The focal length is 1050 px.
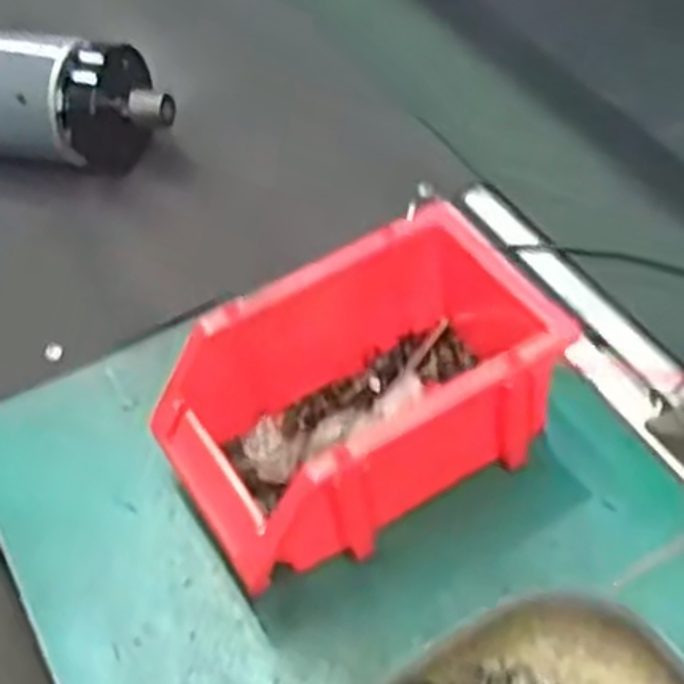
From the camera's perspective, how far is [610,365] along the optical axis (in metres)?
0.556

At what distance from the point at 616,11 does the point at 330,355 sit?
0.395m

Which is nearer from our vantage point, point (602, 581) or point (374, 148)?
point (602, 581)

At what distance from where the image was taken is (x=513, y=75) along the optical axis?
72.3 cm

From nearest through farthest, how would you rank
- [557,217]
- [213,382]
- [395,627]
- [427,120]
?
[395,627]
[213,382]
[557,217]
[427,120]

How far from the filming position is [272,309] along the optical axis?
518mm

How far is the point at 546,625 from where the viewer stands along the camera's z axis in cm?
44.9

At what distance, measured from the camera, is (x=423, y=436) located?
0.459m

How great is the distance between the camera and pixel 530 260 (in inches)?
24.34

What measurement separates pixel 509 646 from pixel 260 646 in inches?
4.45

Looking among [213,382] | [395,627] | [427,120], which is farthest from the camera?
[427,120]

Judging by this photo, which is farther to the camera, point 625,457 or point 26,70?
point 26,70

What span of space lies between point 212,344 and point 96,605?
0.136 meters

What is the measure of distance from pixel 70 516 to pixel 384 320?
0.192 m

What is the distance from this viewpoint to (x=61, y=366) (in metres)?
0.620

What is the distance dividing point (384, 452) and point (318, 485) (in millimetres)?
31

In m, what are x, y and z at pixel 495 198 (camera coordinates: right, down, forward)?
(0.095, -0.088, 0.654)

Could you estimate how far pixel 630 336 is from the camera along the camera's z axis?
22.50 inches

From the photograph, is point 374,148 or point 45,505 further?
point 374,148

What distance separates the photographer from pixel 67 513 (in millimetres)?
541

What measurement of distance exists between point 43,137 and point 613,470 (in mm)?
418

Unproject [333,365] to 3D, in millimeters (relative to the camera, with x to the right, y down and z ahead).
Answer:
(-5, 13, 561)

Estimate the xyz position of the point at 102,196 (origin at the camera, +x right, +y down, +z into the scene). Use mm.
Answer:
(-156, -95, 699)
